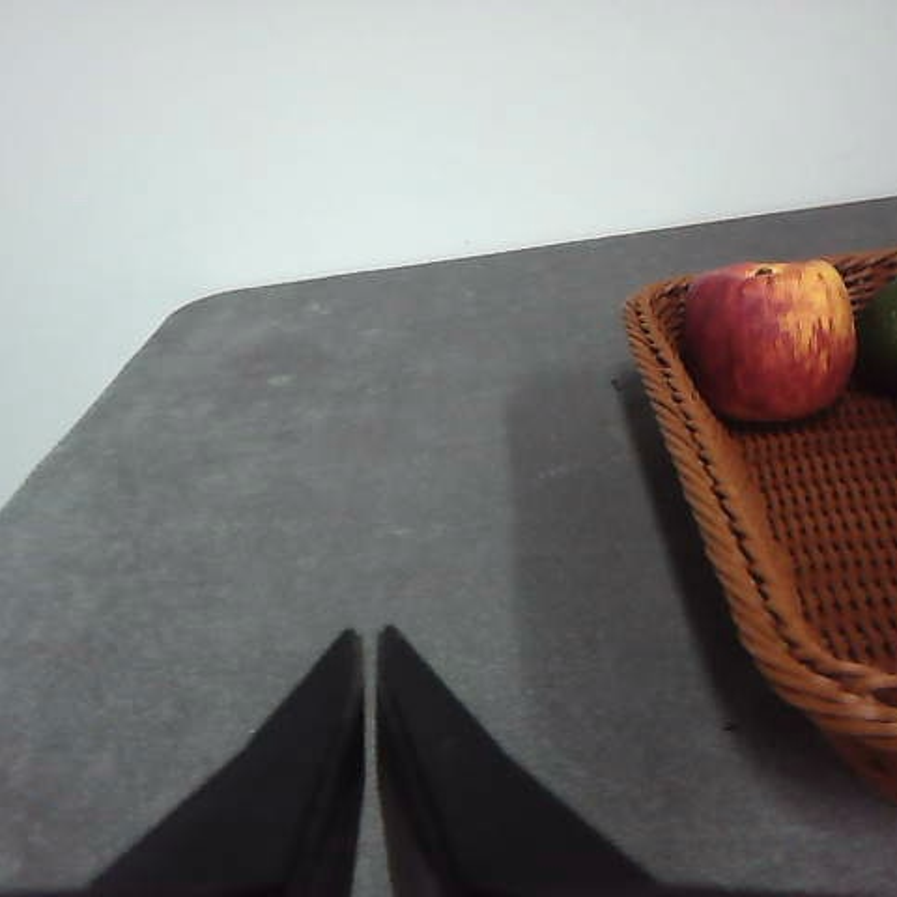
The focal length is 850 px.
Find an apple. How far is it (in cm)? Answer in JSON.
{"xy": [770, 326], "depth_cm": 35.1}
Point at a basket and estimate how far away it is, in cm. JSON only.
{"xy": [825, 512], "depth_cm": 32.6}
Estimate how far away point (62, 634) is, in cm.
36.1
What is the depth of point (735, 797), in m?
0.241
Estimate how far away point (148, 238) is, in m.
0.736
